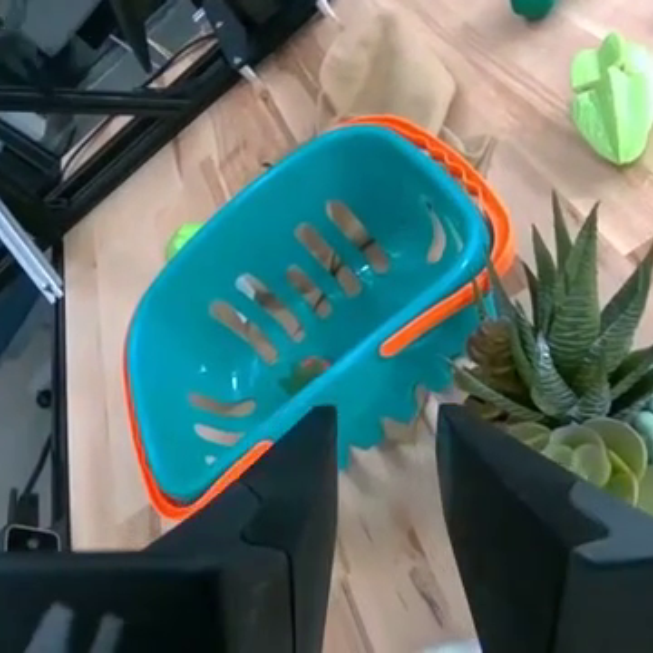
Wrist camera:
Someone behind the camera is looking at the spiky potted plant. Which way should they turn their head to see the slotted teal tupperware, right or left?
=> Left.
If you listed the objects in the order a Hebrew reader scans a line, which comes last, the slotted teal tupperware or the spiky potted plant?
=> The slotted teal tupperware.
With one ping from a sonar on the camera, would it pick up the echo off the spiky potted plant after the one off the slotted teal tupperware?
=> No.
